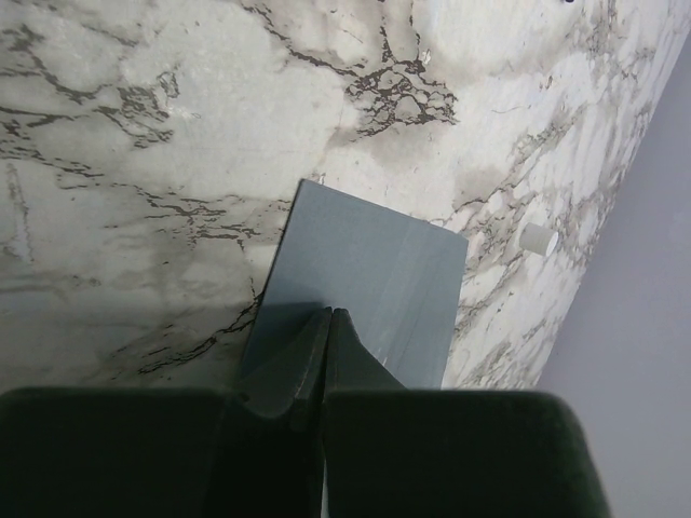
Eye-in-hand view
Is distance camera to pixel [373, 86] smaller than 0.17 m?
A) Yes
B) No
A
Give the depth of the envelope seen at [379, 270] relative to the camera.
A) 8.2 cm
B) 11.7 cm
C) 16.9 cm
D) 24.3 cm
C
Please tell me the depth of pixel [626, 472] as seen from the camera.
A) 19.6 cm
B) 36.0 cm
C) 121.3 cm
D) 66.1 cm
D
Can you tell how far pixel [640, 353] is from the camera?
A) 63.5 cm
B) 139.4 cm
A
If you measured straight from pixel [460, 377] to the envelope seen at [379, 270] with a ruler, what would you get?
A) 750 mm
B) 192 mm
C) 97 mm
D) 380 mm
B
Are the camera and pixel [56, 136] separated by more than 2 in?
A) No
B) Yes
B
